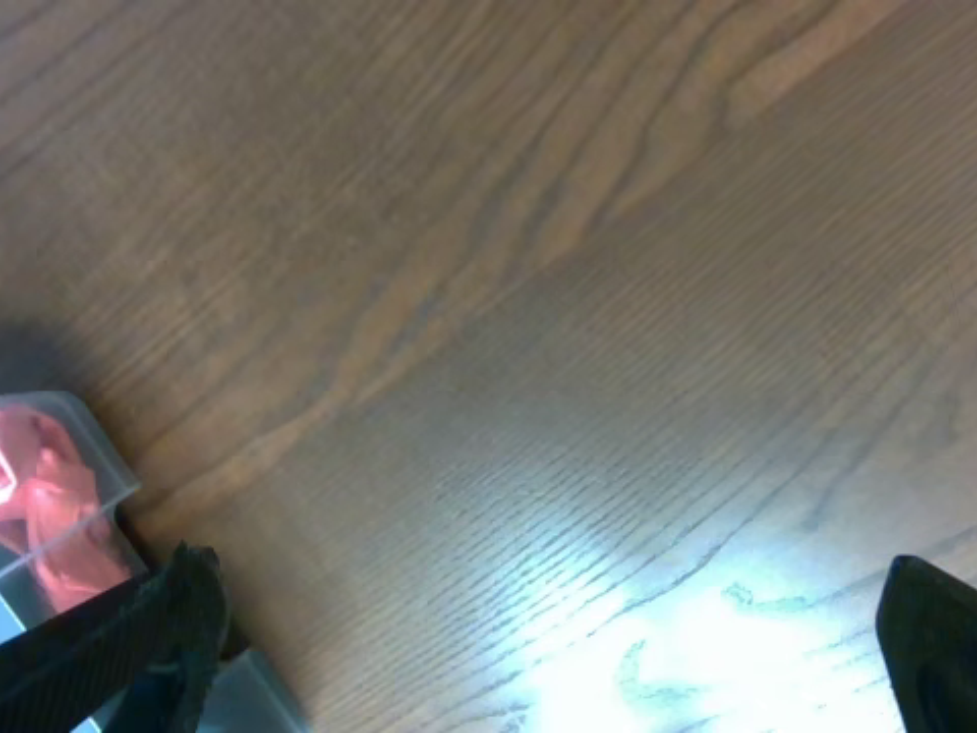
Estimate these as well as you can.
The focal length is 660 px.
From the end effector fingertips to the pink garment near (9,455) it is 30.4 cm.
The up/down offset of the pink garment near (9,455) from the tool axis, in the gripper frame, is 8.4 cm down.
